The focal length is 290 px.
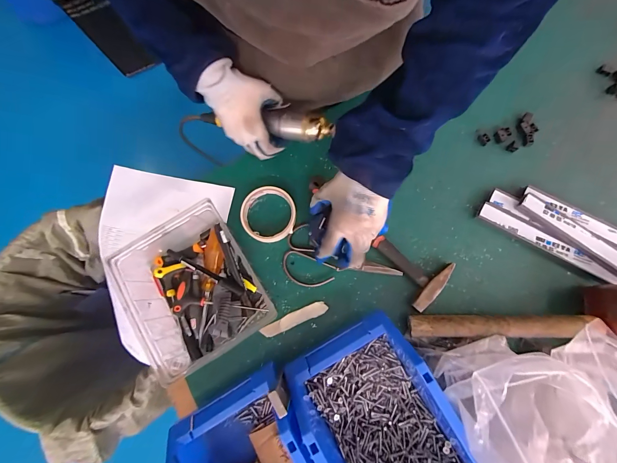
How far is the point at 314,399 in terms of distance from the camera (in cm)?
39.2

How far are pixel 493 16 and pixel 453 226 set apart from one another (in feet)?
0.922

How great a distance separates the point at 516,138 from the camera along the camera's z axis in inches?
19.03

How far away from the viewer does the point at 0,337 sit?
0.713 m

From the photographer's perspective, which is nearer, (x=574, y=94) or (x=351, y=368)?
(x=351, y=368)

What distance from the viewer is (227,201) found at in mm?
488

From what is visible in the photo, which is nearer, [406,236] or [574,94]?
[406,236]

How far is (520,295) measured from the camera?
17.89 inches

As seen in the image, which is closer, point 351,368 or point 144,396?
point 351,368

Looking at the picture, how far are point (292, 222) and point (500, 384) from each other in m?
0.320

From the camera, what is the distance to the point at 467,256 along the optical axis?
0.459 metres

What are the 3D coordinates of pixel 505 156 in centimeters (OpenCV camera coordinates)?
(33.0, -12.6, 49.0)

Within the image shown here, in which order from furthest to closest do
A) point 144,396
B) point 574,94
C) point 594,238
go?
point 144,396
point 574,94
point 594,238

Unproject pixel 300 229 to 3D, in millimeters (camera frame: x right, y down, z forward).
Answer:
(-13, -3, 475)

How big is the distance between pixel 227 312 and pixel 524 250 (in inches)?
18.18

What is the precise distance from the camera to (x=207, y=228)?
18.73 inches

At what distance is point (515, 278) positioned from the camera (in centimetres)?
45.7

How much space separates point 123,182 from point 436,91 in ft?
1.578

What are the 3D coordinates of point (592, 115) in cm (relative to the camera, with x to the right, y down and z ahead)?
(48.8, -20.0, 50.3)

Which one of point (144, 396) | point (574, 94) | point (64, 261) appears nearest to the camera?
point (574, 94)

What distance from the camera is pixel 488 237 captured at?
463 mm

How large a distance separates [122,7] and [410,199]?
465 millimetres

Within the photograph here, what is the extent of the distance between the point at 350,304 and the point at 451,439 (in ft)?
0.674
